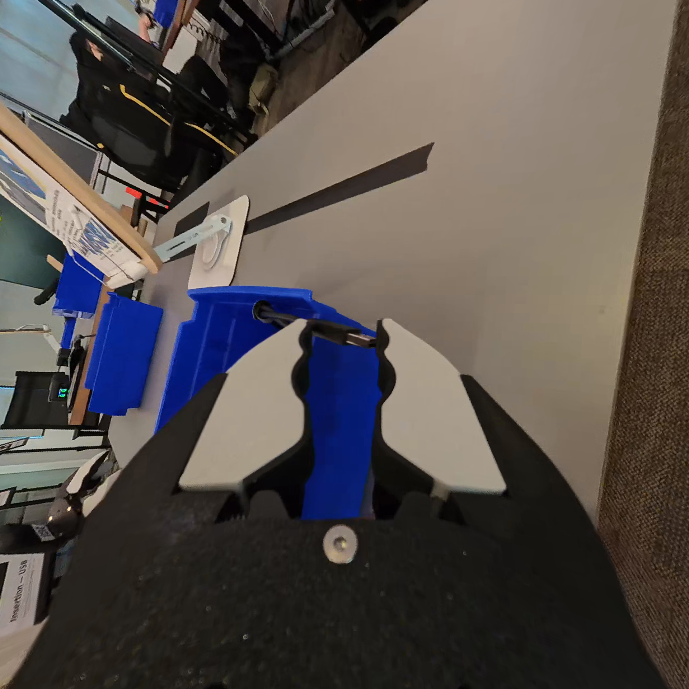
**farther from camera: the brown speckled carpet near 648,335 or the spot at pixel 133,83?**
spot at pixel 133,83

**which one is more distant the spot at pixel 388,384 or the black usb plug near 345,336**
black usb plug near 345,336

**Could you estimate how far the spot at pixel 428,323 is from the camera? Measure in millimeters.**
216

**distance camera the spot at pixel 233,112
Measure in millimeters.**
2654

